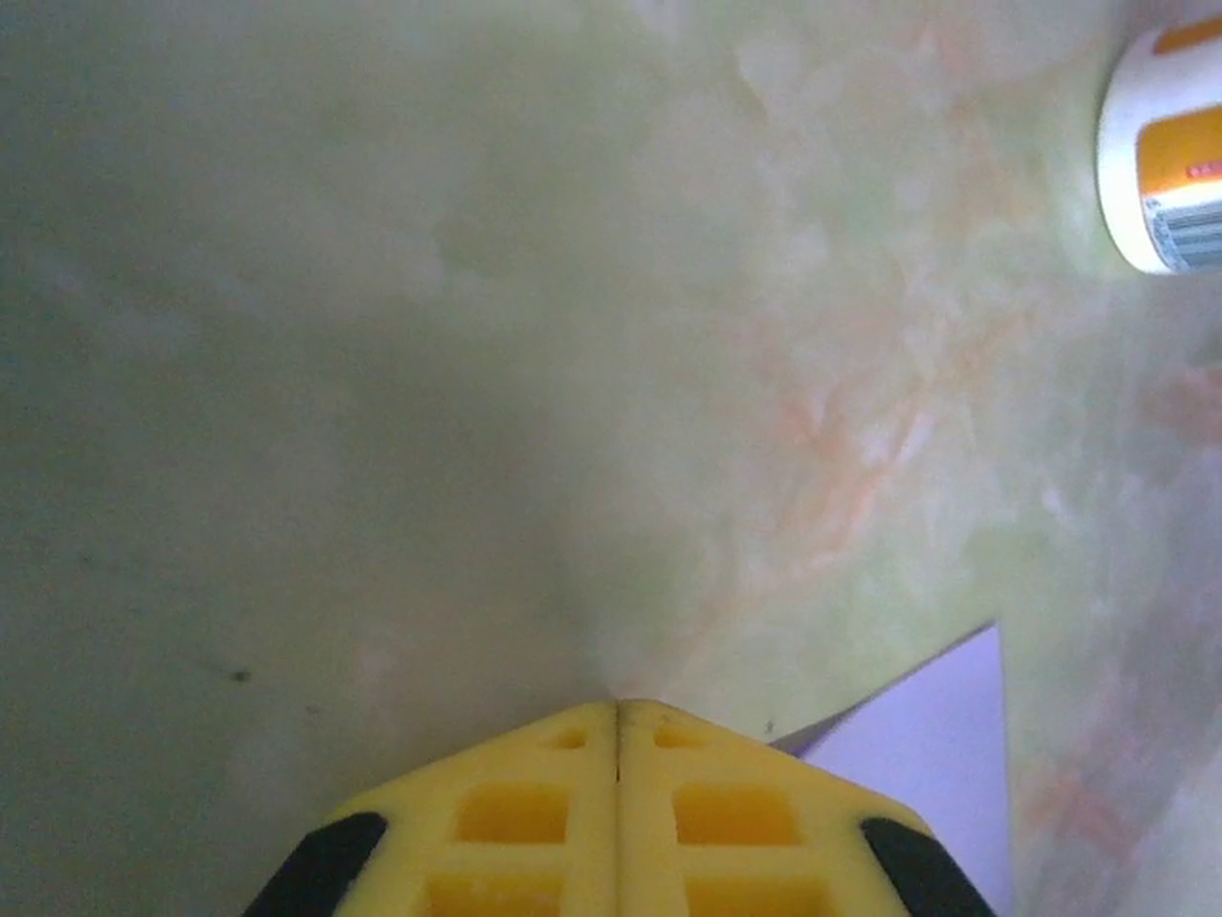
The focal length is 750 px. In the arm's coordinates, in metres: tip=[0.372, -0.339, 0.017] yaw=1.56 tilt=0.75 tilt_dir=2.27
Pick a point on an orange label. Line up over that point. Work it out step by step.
Orange label: at (1165, 142)
Spot straight below the gripper: (617, 691)
Error right in the picture: about 0.111 m
Error up in the picture: about 0.087 m
Picture right, in the arm's axes = (cos(yaw), sin(yaw)) = (cos(1.56), sin(1.56)) = (0.011, 1.000)
Picture up, in the arm's axes = (-sin(yaw), cos(yaw)) = (-1.000, 0.011)
Move = error right * picture right + error up * picture up = 0.111 * (0.011, 1.000) + 0.087 * (-1.000, 0.011) = (-0.086, 0.112) m
Target = tip + move = (0.372, -0.339) + (-0.086, 0.112) = (0.286, -0.227) m
Length of the move = sqrt((-0.086)^2 + 0.112^2) = 0.141 m
Lined up already (within 0.02 m)? 0.141 >= 0.02, so no
